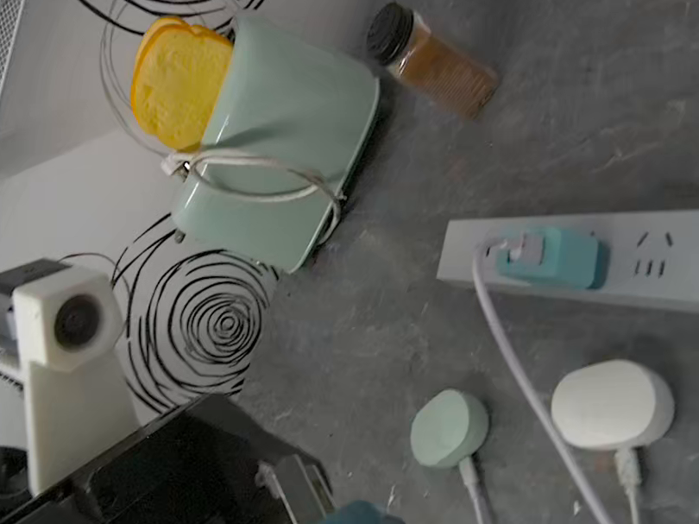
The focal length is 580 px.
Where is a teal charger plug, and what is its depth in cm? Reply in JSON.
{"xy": [560, 258], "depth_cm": 35.4}
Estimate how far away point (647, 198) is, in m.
0.35
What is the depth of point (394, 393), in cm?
43.9
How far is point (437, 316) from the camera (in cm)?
45.5
